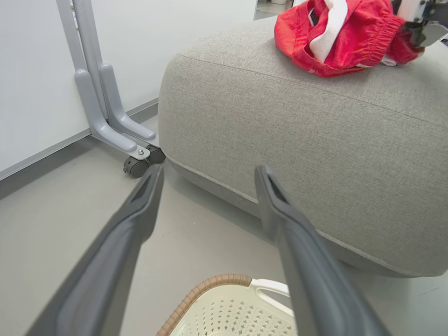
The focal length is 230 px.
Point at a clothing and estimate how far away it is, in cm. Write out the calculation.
Location: (338, 35)
Edge pixels: (275, 38), (409, 38)
Apparent size = 409 - 275 = 134 px
Actual size: about 17.2 cm
Distance from the camera = focal length * actual size / apparent size = 230 * 17.2 / 134 = 29.5 cm
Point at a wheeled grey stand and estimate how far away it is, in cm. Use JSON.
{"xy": [107, 117], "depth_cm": 66.8}
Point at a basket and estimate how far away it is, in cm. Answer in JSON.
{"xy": [226, 308], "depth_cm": 30.6}
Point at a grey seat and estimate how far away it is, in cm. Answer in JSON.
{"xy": [375, 139], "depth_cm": 27.9}
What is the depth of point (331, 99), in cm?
29.7
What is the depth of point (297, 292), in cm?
6.7
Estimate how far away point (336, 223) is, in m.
0.350
